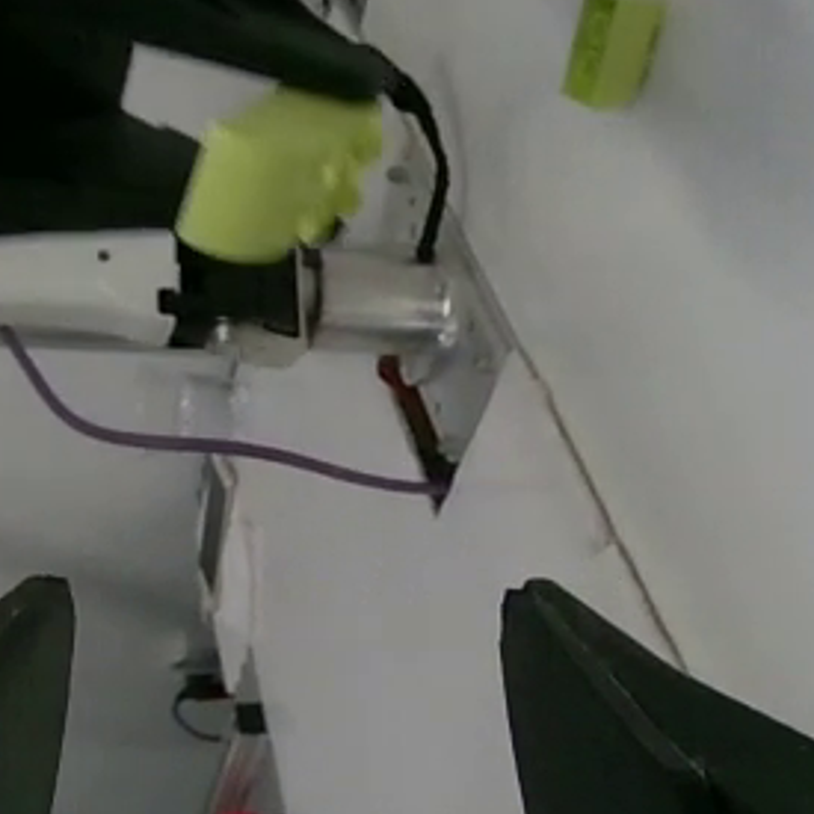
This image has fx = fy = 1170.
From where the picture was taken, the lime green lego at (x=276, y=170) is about 25.3 centimetres away.
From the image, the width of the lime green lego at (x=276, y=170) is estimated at 3.7 centimetres.
